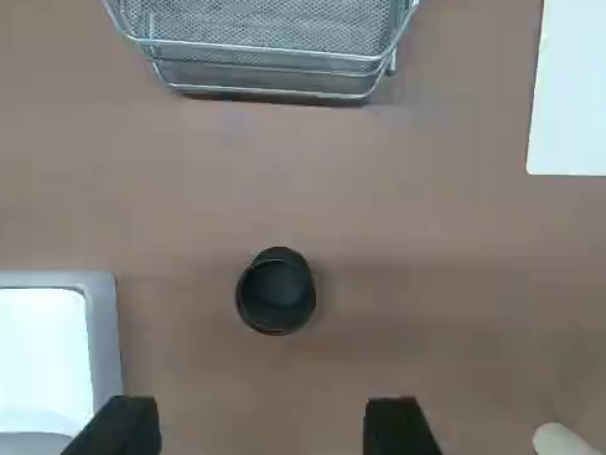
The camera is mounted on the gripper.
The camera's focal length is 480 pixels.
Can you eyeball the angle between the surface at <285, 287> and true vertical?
87°
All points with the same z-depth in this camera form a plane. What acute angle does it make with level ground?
7°
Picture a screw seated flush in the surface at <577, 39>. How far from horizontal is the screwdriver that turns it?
90°
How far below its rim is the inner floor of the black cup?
91 millimetres
